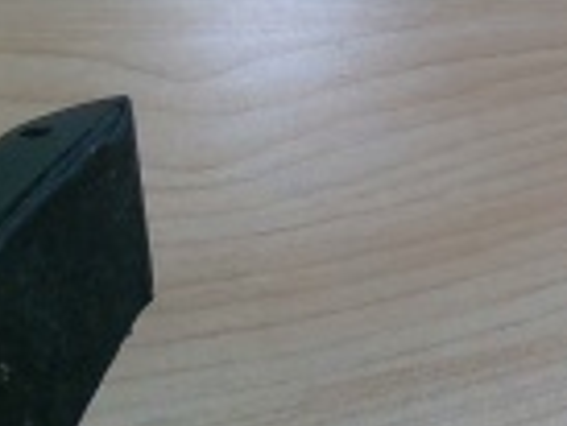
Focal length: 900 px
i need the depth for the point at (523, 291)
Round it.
0.16 metres.
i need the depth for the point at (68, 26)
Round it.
0.19 metres.
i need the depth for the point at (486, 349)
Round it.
0.15 metres.
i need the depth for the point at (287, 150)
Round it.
0.17 metres.
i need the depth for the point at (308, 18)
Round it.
0.20 metres.
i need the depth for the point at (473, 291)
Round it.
0.16 metres.
